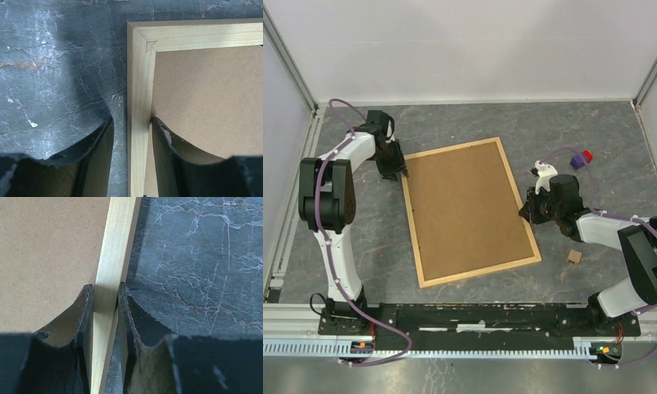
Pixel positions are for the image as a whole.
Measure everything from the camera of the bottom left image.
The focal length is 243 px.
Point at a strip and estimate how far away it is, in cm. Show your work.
Location: (125, 200)
Endpoints: (99, 257), (128, 263)
Apparent size = √((128 − 99)² + (263 − 257)²) = 30 px
Actual size ≈ 1.8 cm
Depth = focal length × actual size ÷ apparent size = 243 × 1.8 ÷ 30 = 14.6 cm
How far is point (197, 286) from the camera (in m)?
0.14
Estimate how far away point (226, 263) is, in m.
0.14
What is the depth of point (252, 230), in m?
0.13
